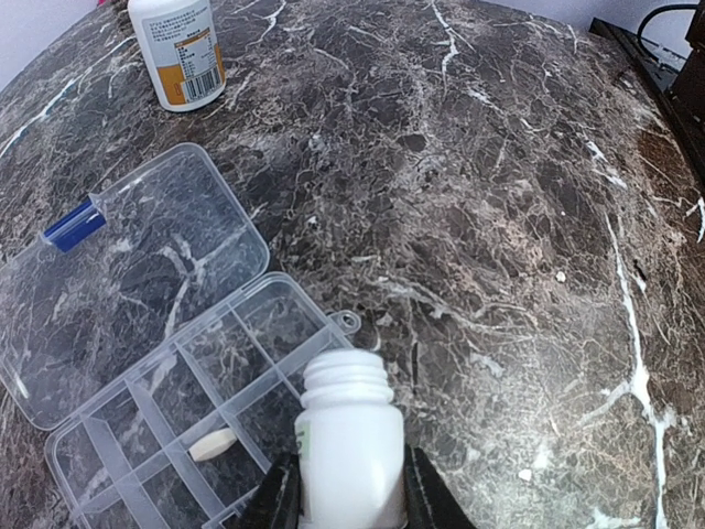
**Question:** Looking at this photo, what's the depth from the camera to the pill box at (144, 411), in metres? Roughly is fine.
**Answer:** 0.13 m

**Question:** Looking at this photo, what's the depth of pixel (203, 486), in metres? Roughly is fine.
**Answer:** 0.12 m

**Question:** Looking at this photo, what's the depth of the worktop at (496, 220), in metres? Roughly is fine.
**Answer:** 0.18 m

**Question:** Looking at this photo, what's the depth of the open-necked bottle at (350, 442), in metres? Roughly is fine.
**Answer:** 0.08 m

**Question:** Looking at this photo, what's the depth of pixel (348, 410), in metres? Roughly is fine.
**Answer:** 0.08 m

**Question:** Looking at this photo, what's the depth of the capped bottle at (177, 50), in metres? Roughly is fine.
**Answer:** 0.18 m

